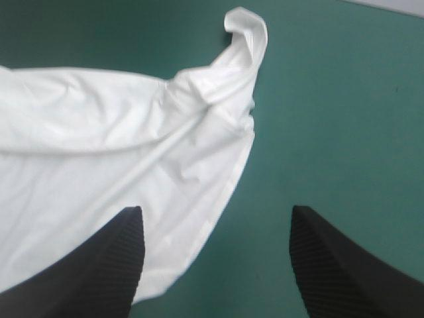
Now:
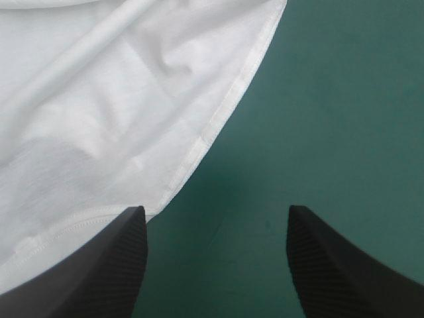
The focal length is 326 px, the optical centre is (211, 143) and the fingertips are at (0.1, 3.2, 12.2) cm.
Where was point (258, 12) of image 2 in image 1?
[238, 142]
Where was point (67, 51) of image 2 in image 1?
[123, 175]
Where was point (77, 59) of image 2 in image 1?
[130, 179]
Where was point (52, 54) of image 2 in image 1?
[113, 177]
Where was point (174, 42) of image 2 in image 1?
[188, 164]
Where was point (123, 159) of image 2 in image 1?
[158, 239]
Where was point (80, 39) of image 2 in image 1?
[131, 167]
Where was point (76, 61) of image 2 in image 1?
[129, 181]
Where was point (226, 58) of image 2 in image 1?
[220, 170]
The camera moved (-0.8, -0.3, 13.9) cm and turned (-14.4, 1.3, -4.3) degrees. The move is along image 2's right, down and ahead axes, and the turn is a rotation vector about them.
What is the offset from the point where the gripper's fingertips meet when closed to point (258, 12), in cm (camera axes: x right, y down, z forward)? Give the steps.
Match in image 1: (238, 142)
Lens distortion: small
Without the rotation = (238, 142) rotated by (14.4, -1.3, 4.3) degrees = (234, 60)
Parallax in y = 60 − 12 = 48 px
Pixels from centre = 60 − 143 = -83 px
Depth = (focal length × move down − pixels from centre × move ahead) ÷ parallax = (326 × (-0.3) − (-83) × 13.9) ÷ 48 = (-97.8 − (-1153.7)) ÷ 48 = 1055.9 ÷ 48 = 22.0 cm
Right of the camera = (x − centre x) × depth ÷ focal length = (258 − 211) × 22.0 ÷ 326 = 3.2 cm
Down from the camera = (y − centre y) × depth ÷ focal length = (12 − 143) × 22.0 ÷ 326 = -8.8 cm
From the fingertips = (right, down, depth) − fingertips = (3.2, -8.8, 22.0) − (0.1, 3.2, 12.2) = (3.1, -12.0, 9.8) cm
Is that point where the fingertips would close? no
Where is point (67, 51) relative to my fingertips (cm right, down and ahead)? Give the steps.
Match in image 1: (123, 175)
Lens distortion: small
Without the rotation = (123, 175) rotated by (14.4, -1.3, 4.3) degrees = (115, 85)
Parallax in x = 115 − 67 = 48 px
Pixels from centre = 115 − 211 = -96 px
Depth = (focal length × move right − pixels from centre × move ahead) ÷ parallax = (326 × (-0.8) − (-96) × 13.9) ÷ 48 = (-260.8 − (-1334.4)) ÷ 48 = 1073.6 ÷ 48 = 22.4 cm
Right of the camera ≈ -9.7 cm
Down from the camera ≈ -6.2 cm
From the fingertips = (right, down, depth) − fingertips = (-9.7, -6.2, 22.4) − (0.1, 3.2, 12.2) = (-9.8, -9.4, 10.2) cm
Is that point where the fingertips would close? no
